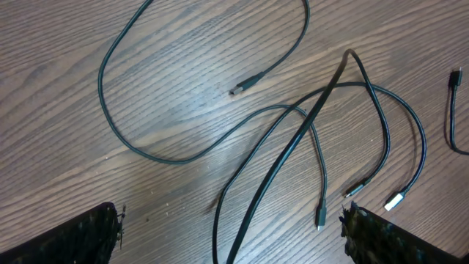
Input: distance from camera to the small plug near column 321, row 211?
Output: 31.0 cm
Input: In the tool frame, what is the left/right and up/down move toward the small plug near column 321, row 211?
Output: right 11.3 cm / down 15.7 cm
